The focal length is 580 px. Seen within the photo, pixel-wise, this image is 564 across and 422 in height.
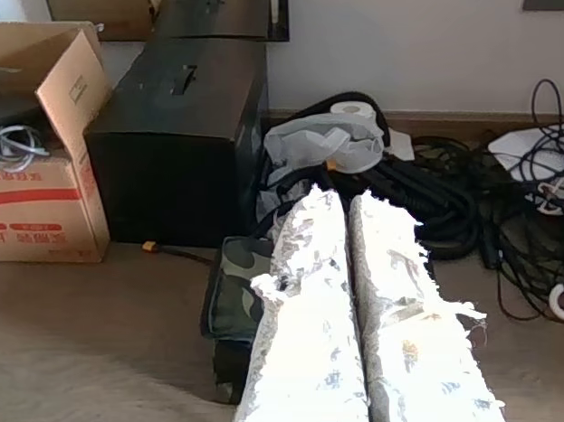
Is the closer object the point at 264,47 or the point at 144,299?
the point at 144,299

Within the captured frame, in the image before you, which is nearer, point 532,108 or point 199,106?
point 199,106

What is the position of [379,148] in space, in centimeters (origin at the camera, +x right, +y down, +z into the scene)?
(20.4, -12.9, 122.9)

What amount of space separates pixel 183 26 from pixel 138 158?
0.398m

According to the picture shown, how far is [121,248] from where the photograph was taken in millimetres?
1117

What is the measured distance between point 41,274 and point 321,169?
0.570 meters

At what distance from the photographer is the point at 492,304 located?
38.54 inches

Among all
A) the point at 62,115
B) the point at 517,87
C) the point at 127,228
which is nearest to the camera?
the point at 62,115

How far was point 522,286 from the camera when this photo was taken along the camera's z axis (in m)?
1.004

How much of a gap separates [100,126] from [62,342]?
0.361 m

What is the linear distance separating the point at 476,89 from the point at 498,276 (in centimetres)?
49.1

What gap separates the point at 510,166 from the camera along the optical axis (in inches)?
46.39

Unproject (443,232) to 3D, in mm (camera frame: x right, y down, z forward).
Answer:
(305, 42, 1100)

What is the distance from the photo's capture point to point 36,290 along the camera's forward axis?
3.417ft

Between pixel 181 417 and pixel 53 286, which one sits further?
pixel 53 286

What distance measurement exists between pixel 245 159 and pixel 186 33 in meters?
0.377

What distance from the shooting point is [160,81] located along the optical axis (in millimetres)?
1099

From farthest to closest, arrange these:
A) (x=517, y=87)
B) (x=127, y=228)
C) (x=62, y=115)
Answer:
1. (x=517, y=87)
2. (x=127, y=228)
3. (x=62, y=115)

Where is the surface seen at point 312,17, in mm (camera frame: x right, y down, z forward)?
(64, -400, 1235)

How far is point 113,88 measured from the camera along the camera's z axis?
1169 mm

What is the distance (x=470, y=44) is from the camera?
1.256 m

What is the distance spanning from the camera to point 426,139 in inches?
53.72

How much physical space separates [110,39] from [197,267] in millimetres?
552
